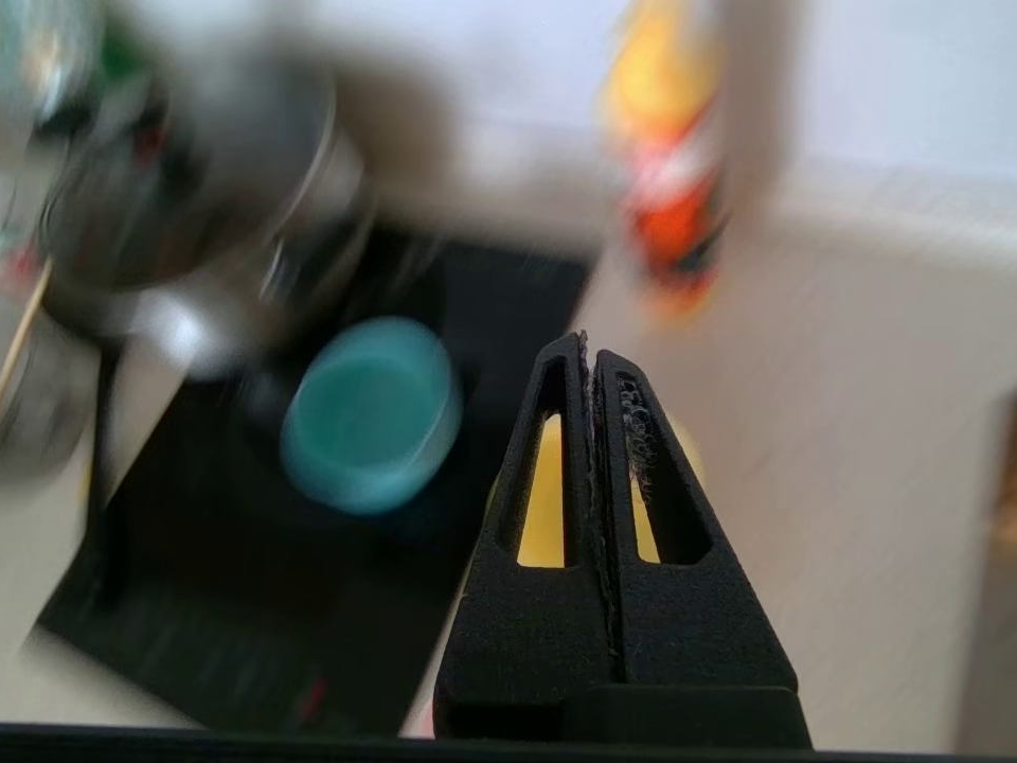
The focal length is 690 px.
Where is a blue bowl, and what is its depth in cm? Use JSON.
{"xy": [373, 414], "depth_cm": 48.7}
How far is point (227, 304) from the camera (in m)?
0.494
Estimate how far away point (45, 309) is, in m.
0.612
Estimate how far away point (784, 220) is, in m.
0.519
